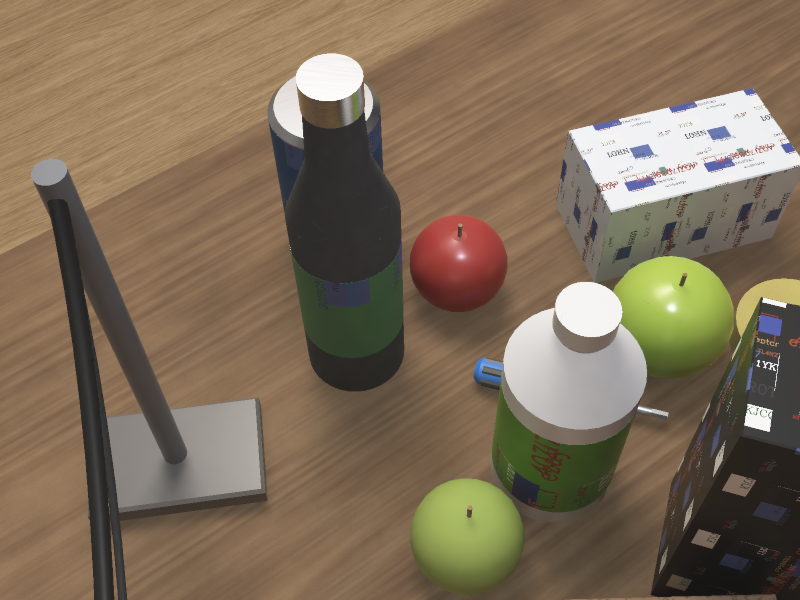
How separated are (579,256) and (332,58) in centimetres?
28.0

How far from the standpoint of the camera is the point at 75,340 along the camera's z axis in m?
0.405

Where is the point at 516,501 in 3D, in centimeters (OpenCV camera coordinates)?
(6.5, 11.3, 57.5)

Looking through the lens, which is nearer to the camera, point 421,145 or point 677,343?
point 677,343

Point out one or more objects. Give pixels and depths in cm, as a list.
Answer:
- box (675,182): 62.1 cm

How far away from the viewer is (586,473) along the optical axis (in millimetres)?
527

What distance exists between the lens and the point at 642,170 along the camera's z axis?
2.058 ft

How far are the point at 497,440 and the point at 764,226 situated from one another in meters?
0.253

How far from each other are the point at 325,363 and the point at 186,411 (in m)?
0.086

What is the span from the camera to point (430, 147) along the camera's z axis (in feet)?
2.431

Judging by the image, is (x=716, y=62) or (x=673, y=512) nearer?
(x=673, y=512)

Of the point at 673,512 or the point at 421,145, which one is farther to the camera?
the point at 421,145

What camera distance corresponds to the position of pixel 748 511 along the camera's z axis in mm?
445

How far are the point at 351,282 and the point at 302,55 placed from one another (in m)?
1.469

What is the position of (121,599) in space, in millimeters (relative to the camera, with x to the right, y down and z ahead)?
(-114, 123, 421)

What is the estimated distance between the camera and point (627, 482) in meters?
0.592

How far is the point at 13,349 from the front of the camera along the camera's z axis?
0.650 m

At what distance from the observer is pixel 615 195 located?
2.023 ft
